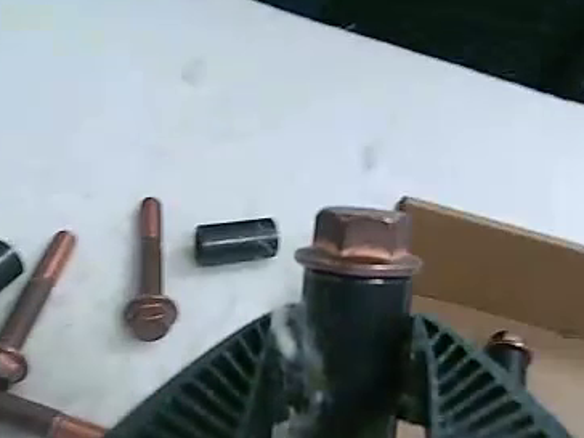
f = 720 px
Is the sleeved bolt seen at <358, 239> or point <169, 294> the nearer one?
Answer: sleeved bolt seen at <358, 239>
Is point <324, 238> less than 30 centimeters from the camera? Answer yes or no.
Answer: Yes.
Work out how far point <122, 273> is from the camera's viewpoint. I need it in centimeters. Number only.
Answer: 32.0
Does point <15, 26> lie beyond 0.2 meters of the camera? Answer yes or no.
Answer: Yes.
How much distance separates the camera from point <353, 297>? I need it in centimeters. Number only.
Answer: 11.7
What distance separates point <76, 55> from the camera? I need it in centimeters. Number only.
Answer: 43.8
